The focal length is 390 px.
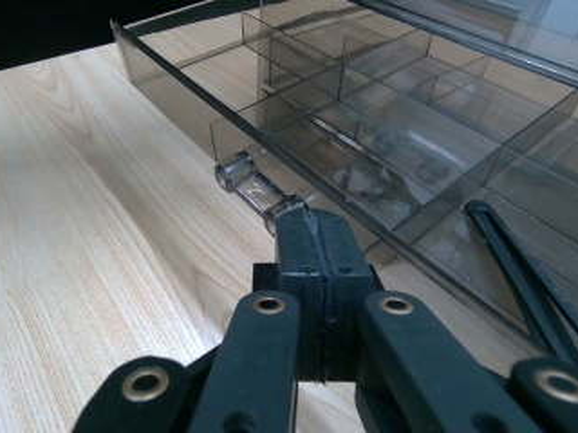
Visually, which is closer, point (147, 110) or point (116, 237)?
point (116, 237)

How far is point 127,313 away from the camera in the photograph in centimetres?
17.5

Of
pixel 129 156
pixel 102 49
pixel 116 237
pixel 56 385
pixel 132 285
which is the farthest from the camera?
pixel 102 49

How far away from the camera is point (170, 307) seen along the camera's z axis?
179mm

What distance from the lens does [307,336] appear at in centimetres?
8.1

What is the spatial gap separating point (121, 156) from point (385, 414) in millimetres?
235

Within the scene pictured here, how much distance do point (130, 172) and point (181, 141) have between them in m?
0.042

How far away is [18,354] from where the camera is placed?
0.159 meters

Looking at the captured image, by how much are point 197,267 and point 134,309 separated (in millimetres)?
35

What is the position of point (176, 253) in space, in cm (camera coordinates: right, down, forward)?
(-5.8, 1.9, 20.0)

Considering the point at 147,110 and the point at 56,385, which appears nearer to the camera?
the point at 56,385

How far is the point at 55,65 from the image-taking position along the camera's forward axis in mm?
332

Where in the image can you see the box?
(190,100)

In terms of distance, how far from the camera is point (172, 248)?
0.663ft

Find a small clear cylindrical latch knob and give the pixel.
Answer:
(248, 184)

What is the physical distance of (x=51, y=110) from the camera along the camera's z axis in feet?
0.933

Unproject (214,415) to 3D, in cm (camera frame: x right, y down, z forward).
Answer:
(-0.9, 2.5, 4.8)

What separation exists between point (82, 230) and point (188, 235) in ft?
0.190

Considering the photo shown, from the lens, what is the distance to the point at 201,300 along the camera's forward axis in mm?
182
